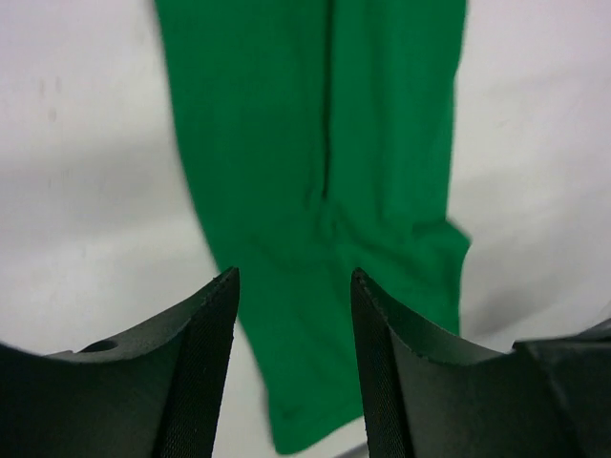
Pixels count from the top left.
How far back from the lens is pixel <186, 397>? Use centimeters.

8.3 centimeters.

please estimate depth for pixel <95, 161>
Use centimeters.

21.9 centimeters.

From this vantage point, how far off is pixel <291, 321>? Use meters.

0.283 meters.

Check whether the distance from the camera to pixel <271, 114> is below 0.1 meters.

No.

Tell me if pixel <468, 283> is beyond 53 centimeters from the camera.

No.

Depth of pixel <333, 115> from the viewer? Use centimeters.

25.9 centimeters.

